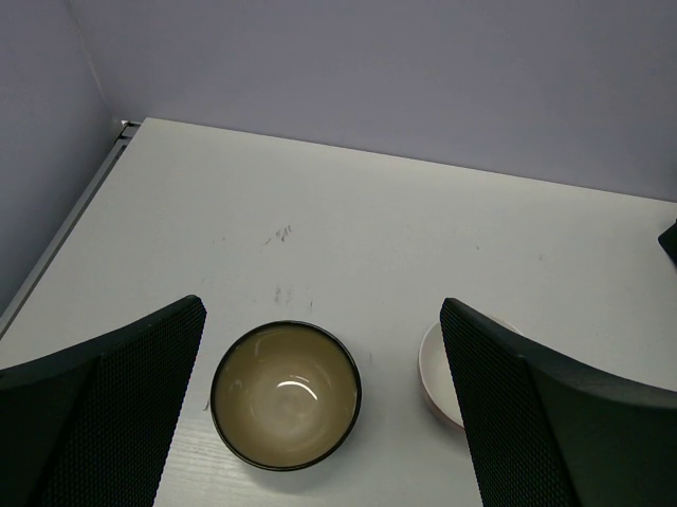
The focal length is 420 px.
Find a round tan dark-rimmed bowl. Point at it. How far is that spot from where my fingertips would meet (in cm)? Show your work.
Where the fingertips would meet: at (320, 305), depth ~ 14.9 cm
Round tan dark-rimmed bowl: at (286, 398), depth ~ 38.6 cm
Forward = object depth - fingertip depth = 38.6 - 14.9 = 23.7 cm
Right of the fingertips ~ -4.1 cm
Down from the fingertips ~ 11.5 cm
Straight-line distance = sqrt(forward**2 + right**2 + down**2) = sqrt(23.7**2 + (-4.1)**2 + 11.5**2) = 26.7 cm
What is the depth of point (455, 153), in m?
0.590
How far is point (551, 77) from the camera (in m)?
0.483
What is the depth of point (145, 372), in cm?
10.6
